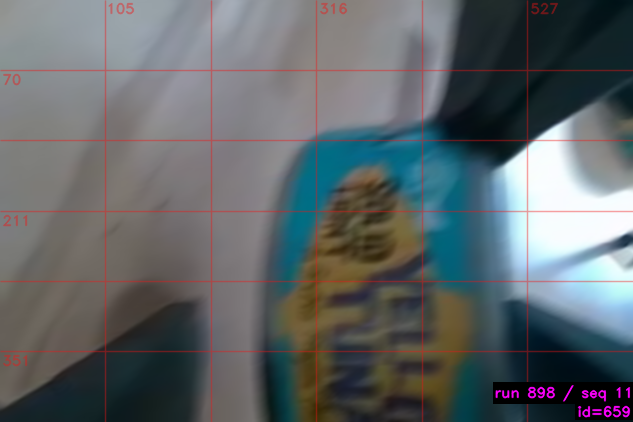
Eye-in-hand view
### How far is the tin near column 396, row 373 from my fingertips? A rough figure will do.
1 inch

